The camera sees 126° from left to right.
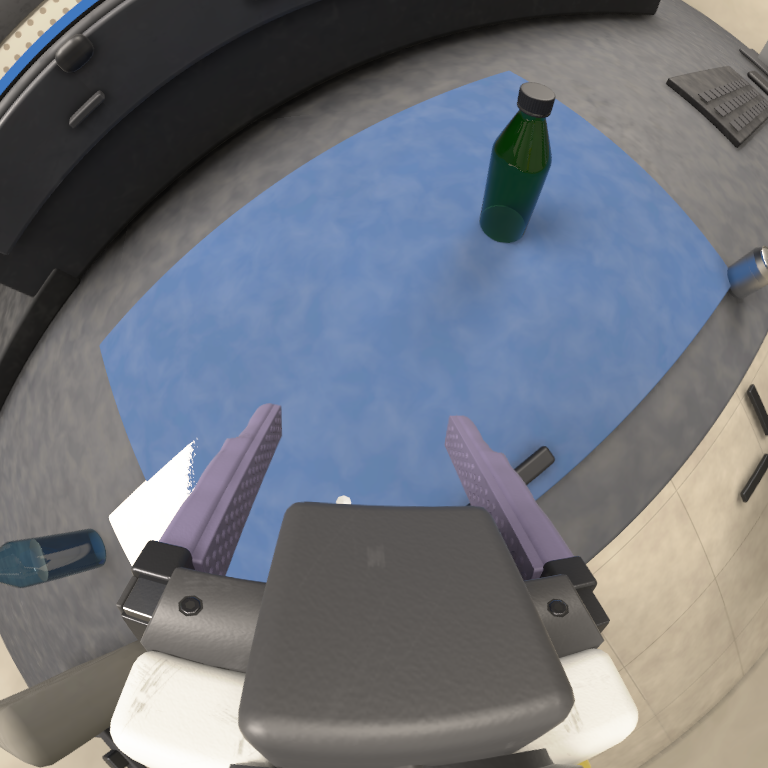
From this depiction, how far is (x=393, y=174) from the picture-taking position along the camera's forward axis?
1.378 feet

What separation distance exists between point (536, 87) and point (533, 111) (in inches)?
0.96

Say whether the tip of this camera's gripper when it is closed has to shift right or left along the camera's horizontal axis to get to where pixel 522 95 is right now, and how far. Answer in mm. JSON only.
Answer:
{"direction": "right", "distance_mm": 119}

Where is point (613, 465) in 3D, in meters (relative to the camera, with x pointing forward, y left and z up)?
(0.340, -0.270, -0.096)

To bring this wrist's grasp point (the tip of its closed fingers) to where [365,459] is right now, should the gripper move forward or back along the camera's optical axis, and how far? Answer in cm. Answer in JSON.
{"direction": "forward", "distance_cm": 19.7}

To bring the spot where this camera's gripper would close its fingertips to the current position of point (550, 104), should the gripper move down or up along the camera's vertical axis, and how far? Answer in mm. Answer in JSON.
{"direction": "up", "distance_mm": 242}

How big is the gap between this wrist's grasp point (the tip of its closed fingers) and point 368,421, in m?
0.204

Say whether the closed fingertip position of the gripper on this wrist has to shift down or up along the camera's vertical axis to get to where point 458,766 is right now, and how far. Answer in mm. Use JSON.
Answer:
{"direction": "down", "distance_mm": 21}

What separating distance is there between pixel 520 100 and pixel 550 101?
2.5cm

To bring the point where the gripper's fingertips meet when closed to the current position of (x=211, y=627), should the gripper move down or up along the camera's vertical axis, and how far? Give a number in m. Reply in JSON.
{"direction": "down", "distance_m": 0.020}

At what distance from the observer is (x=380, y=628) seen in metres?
0.029

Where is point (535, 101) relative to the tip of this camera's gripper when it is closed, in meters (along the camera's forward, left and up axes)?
(0.022, -0.127, 0.241)

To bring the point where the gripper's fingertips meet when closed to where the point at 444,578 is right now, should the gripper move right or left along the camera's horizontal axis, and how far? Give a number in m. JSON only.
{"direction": "right", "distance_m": 0.016}

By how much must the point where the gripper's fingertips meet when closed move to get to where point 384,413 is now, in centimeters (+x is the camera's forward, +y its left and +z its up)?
(20.2, -1.0, -1.1)

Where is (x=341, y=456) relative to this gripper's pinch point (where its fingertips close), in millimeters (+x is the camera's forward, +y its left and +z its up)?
(201, 37, -58)

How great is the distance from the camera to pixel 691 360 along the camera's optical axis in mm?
342

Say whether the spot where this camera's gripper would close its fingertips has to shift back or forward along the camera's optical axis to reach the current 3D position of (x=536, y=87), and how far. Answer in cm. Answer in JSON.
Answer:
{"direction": "forward", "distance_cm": 2.2}

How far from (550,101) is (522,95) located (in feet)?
0.075

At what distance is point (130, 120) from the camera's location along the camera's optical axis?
33.4cm

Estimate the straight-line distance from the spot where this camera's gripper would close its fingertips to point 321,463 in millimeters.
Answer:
221
